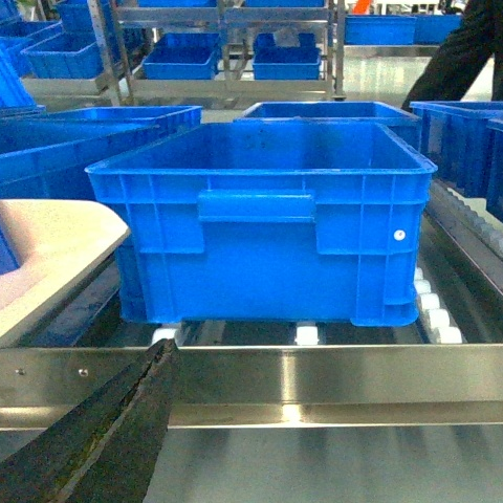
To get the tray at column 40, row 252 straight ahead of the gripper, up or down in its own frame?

Down.

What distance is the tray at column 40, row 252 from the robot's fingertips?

Roughly 35.2 centimeters.

